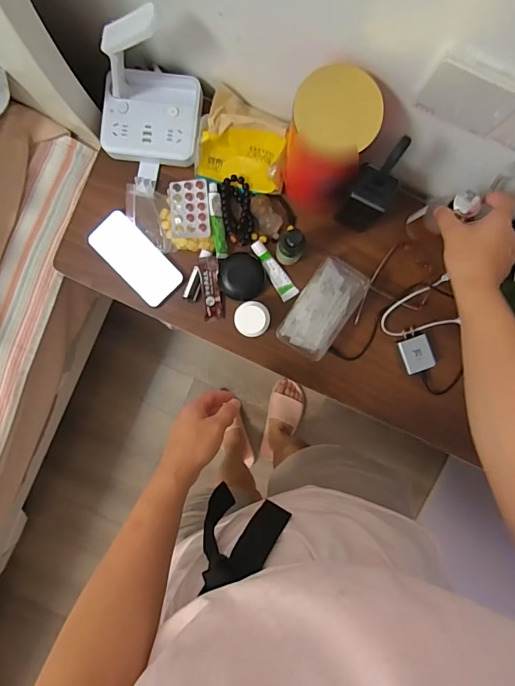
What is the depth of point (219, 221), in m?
0.605
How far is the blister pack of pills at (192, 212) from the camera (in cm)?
60.5
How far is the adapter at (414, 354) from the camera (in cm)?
62.9
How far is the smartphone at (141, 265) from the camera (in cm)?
63.1
